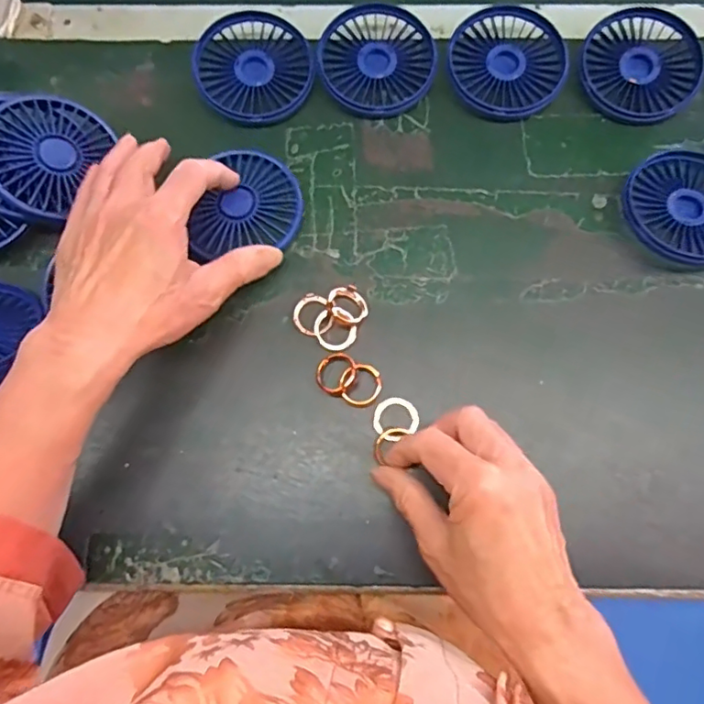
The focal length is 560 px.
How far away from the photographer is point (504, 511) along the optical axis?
280 millimetres

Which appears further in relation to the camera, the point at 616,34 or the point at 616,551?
the point at 616,34

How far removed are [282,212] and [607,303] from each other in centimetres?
23.3

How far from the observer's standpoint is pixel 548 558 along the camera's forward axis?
28.2 cm

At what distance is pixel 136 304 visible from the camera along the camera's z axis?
300 millimetres

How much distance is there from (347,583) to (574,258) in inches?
10.30

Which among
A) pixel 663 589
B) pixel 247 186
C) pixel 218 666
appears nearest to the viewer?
pixel 218 666

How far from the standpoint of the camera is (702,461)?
1.148 feet

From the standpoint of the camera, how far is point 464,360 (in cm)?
37.3

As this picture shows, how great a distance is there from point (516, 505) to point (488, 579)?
0.127 ft

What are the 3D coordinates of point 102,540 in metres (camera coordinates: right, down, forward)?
(-0.154, 0.116, 0.353)

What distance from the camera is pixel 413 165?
15.95 inches

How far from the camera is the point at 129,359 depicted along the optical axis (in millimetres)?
299

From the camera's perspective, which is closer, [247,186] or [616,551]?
[616,551]

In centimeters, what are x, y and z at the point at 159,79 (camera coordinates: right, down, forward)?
(-14.8, -20.9, 43.0)

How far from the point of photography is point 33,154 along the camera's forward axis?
0.37 meters

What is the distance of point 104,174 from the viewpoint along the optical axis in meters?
0.34

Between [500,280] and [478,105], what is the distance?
133 millimetres

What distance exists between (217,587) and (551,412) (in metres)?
0.24

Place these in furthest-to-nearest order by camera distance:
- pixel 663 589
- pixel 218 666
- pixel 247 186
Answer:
pixel 247 186 > pixel 663 589 > pixel 218 666

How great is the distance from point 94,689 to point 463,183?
35.7 cm

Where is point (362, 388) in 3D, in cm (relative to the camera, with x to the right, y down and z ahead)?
(0.7, 2.4, 36.6)
